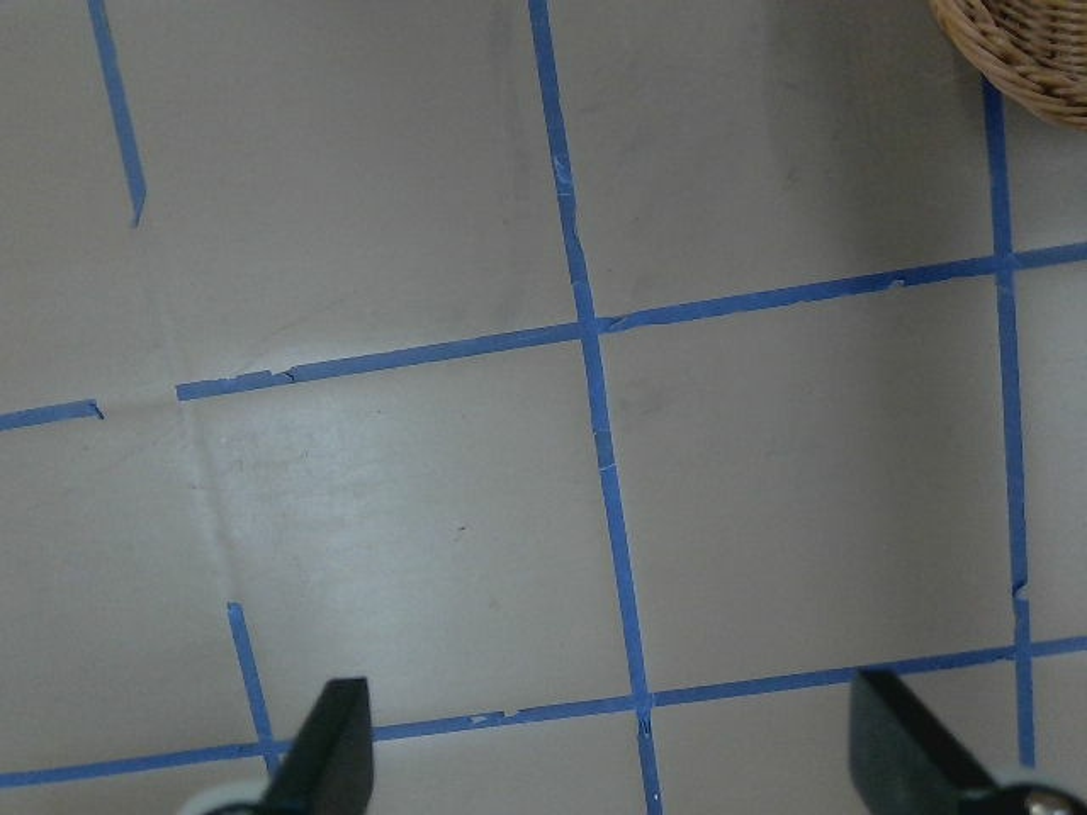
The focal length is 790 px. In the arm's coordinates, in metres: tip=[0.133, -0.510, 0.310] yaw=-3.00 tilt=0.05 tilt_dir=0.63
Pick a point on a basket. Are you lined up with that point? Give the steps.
Basket: pixel (1031, 72)
Going straight down, the gripper lands at: (594, 443)
Gap right in the image ≈ 0.200 m
Gap up in the image ≈ 0.182 m
Image right, in the arm's axes = (cos(yaw), sin(yaw)) = (cos(-3.00), sin(-3.00)) = (-0.990, -0.141)
Image up, in the arm's axes = (-sin(yaw), cos(yaw)) = (0.141, -0.990)
Move = gap right × image right + gap up × image up = 0.200 × (-0.990, -0.141) + 0.182 × (0.141, -0.990) = (-0.172, -0.208) m
Goal = tip + move = (0.133, -0.510) + (-0.172, -0.208) = (-0.039, -0.718) m
Distance to move = √((-0.172)² + (-0.208)²) = 0.270 m
Lined up (within 0.02 m)? 0.270 ≥ 0.02, so no
